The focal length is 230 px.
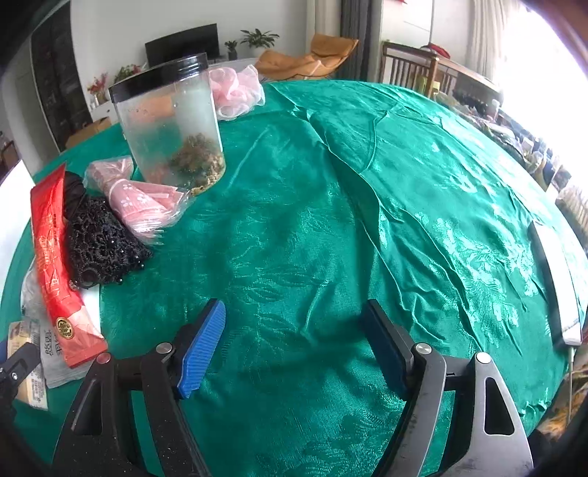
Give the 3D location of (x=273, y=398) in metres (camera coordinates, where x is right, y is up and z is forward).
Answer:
(-0.008, -0.077, 0.095)

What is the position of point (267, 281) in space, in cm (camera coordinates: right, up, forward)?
(-1.3, -2.2, 13.6)

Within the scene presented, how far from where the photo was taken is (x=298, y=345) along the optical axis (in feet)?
0.368

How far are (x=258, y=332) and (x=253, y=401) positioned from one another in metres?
0.039

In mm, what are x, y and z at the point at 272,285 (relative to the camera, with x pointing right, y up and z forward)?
(-10, -24, 135)

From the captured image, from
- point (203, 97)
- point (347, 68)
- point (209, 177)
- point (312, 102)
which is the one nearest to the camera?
point (203, 97)

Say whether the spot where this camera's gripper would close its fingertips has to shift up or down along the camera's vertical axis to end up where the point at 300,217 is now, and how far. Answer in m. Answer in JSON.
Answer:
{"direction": "up", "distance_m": 0.058}

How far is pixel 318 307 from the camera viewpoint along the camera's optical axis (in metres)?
0.125

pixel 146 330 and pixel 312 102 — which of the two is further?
pixel 312 102

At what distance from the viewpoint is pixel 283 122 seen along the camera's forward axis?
0.276 m

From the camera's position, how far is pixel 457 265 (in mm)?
137

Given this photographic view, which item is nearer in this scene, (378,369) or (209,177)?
(378,369)

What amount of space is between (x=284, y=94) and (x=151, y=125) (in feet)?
1.106

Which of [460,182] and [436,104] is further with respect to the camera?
[436,104]

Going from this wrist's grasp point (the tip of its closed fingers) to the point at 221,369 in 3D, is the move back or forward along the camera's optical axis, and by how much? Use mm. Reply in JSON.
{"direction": "back", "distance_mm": 26}

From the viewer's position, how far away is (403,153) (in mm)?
232

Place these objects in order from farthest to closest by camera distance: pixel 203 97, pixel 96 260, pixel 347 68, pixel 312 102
pixel 347 68 > pixel 312 102 > pixel 203 97 > pixel 96 260

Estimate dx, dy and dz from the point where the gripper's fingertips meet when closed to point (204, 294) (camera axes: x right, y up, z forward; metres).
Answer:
(-0.053, 0.006, 0.002)

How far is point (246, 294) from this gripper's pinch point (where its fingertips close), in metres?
0.028

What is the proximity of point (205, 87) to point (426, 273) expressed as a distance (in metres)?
0.218

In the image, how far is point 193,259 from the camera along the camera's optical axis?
0.480ft

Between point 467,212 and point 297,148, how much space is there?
0.193m

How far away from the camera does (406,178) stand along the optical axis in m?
0.200

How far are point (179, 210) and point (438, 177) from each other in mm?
265

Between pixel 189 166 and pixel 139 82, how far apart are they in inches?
3.48

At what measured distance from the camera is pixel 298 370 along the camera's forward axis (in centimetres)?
10.4

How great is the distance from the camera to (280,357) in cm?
10.8
